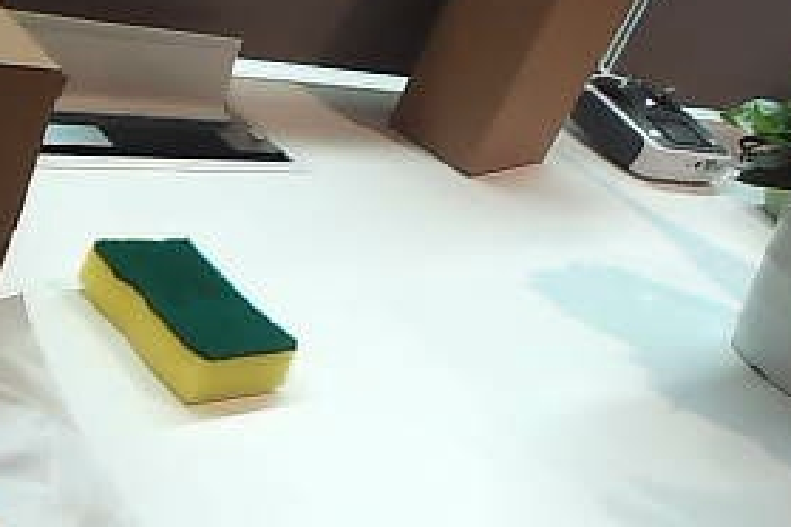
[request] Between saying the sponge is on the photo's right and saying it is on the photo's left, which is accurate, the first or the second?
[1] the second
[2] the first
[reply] 1
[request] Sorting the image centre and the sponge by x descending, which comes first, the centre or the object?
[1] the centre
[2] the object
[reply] 1
